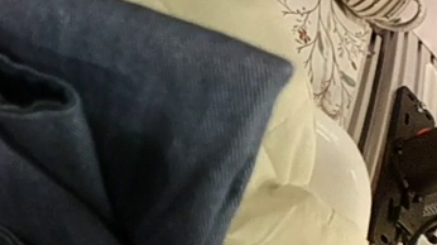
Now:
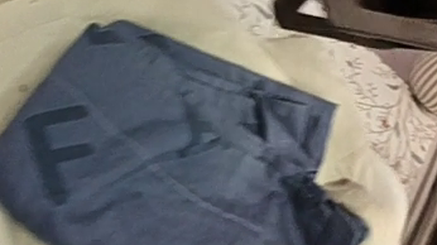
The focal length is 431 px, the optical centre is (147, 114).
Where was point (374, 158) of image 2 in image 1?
[316, 119]
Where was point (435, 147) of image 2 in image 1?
[365, 60]
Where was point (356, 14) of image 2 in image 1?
moved
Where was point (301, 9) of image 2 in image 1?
moved
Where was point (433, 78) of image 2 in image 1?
out of view
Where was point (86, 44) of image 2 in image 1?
out of view
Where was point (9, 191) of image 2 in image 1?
out of view
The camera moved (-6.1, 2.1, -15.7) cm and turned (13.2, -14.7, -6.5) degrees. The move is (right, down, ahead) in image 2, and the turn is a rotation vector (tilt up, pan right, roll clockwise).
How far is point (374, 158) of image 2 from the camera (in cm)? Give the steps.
Same point in image 1: (316, 119)
Lens distortion: too large to triangulate
Estimated depth ≈ 32.4 cm
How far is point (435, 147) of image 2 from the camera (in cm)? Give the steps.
Same point in image 1: (365, 60)
Lens distortion: too large to triangulate
Estimated depth ≈ 50.6 cm
